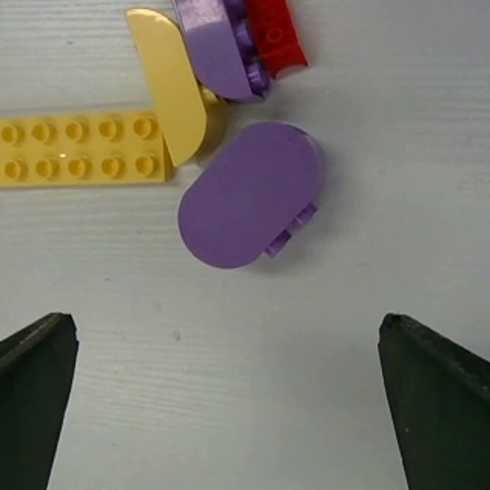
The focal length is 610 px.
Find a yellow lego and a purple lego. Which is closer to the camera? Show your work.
Yellow lego: pixel (94, 148), depth ≈ 26.6 cm
Purple lego: pixel (255, 194), depth ≈ 23.3 cm
Depths: 23.3 < 26.6
Closer: purple lego
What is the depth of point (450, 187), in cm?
24.3
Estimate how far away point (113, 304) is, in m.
0.286
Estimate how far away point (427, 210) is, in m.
0.247
